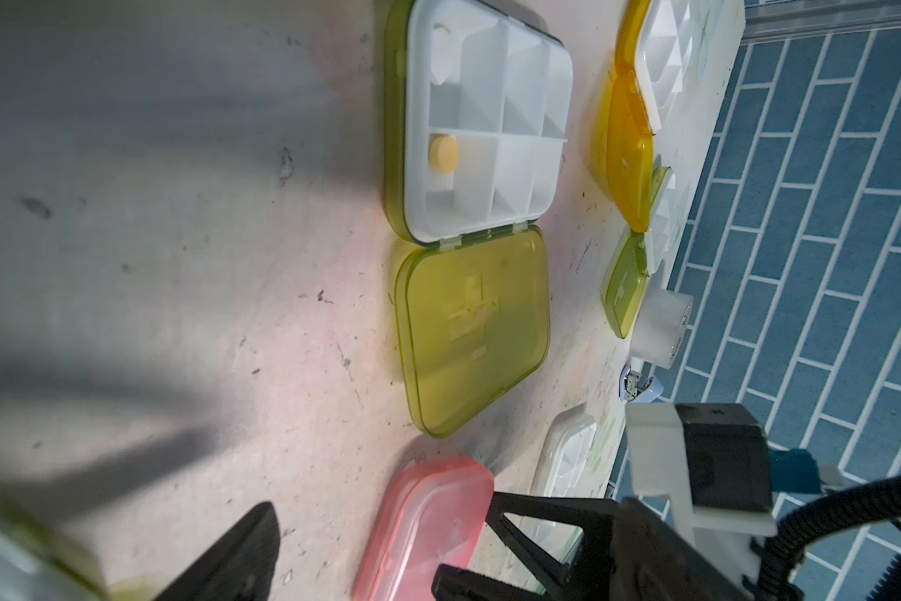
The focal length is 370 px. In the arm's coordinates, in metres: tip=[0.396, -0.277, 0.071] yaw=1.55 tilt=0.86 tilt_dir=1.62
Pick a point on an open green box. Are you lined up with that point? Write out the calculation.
Open green box: at (478, 115)
Where the gripper would land if lowered straight down: (326, 408)
Error right in the image ≈ 0.063 m
Error up in the image ≈ 0.087 m
Image right, in the arm's axes = (cos(yaw), sin(yaw)) = (cos(1.55), sin(1.55)) = (0.021, 1.000)
Image up, in the arm's axes = (-sin(yaw), cos(yaw)) = (-1.000, 0.021)
Move = error right × image right + error up × image up = 0.063 × (0.021, 1.000) + 0.087 × (-1.000, 0.021) = (-0.086, 0.065) m
Goal = tip + move = (0.396, -0.277) + (-0.086, 0.065) = (0.310, -0.212) m
Length of the move = √((-0.086)² + 0.065²) = 0.108 m
Lined up (within 0.02 m)? 0.108 ≥ 0.02, so no
